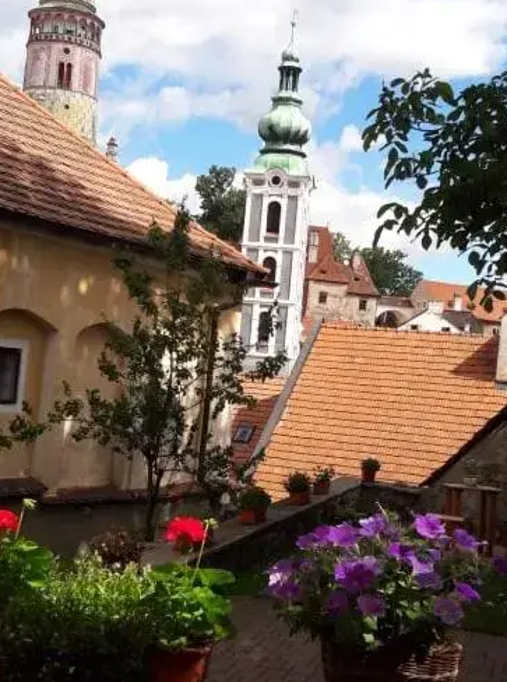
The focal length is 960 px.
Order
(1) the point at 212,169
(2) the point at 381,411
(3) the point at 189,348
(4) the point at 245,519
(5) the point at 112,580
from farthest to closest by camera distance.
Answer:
1. (1) the point at 212,169
2. (2) the point at 381,411
3. (4) the point at 245,519
4. (3) the point at 189,348
5. (5) the point at 112,580

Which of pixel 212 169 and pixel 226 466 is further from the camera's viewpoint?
pixel 212 169

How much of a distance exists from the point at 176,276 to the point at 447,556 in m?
7.17

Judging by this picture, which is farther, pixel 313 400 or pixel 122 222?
pixel 313 400

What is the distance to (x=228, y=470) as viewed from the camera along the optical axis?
30.4 feet

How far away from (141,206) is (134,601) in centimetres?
886

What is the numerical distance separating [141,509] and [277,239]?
64.5 m

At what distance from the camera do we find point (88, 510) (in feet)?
33.8

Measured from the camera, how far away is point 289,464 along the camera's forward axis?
16.7 metres

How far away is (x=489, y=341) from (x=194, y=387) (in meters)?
10.9

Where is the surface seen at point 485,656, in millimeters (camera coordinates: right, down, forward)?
(1647, 2236, 6715)

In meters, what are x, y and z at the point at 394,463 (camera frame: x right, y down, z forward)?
(2.48, 2.15, 16.75)

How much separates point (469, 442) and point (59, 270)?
708cm

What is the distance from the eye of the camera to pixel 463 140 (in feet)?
28.3

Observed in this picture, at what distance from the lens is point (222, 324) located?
1153cm

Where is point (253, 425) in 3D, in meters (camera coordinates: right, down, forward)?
(0.00, 1.80, 20.30)

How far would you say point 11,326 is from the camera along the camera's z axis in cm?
961

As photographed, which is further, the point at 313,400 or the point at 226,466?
the point at 313,400

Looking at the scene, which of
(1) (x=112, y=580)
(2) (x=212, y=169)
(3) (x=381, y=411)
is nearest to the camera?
(1) (x=112, y=580)

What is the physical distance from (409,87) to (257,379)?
2.97m

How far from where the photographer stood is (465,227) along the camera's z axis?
337 inches

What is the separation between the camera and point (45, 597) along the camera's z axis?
3393 millimetres

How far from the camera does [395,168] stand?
876 centimetres
